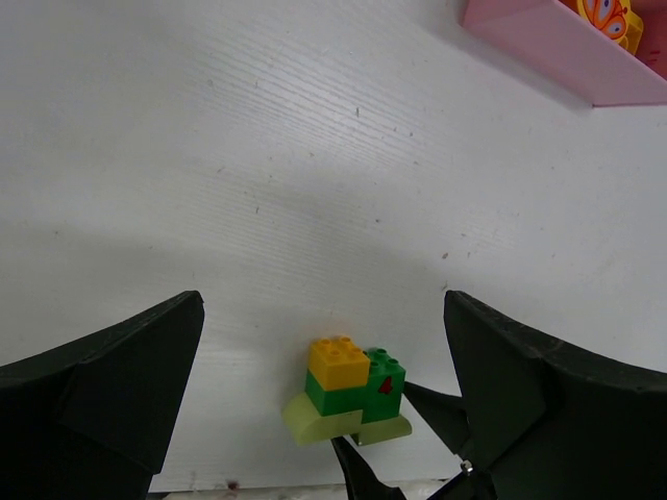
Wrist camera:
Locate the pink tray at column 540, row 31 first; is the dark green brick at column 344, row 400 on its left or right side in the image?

left

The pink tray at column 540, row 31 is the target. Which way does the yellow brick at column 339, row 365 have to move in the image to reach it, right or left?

right

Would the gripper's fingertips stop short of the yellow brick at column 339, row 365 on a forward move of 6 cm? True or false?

false

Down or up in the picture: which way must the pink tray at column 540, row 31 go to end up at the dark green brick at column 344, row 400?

down

